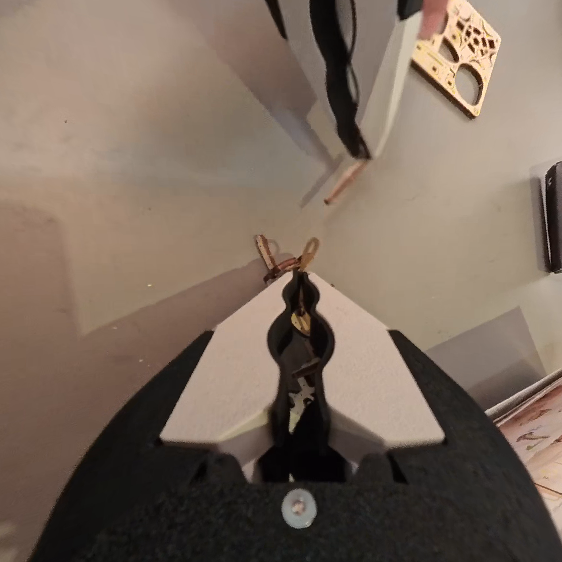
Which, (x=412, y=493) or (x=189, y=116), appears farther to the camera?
(x=189, y=116)

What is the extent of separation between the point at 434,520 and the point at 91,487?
0.063 m

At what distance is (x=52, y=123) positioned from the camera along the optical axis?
0.502ft

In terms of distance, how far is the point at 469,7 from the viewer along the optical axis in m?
0.255

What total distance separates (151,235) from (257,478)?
140 millimetres

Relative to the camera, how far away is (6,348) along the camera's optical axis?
133 millimetres

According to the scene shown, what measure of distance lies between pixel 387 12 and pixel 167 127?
0.114m

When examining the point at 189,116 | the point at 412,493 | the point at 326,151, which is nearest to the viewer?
the point at 412,493

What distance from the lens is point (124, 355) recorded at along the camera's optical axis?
146 mm

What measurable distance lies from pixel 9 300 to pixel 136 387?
0.209 ft

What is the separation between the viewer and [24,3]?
158mm

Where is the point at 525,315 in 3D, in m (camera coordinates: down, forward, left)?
(0.031, 0.235, -0.212)

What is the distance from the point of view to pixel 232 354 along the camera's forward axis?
0.086 meters

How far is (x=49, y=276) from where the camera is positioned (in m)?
0.142

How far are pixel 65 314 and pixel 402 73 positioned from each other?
18.6 cm

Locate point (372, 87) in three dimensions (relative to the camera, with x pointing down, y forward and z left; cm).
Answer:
(-8.7, 13.9, -4.2)

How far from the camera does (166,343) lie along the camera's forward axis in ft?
0.498

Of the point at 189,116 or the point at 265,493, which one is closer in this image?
the point at 265,493

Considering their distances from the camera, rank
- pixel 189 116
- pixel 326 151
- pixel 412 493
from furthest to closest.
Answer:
pixel 326 151 > pixel 189 116 > pixel 412 493

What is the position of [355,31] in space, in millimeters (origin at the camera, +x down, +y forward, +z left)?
(-102, 129, -32)

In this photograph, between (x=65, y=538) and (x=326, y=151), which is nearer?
(x=65, y=538)

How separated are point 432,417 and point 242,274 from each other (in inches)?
4.90

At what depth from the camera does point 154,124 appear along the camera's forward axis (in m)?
0.167
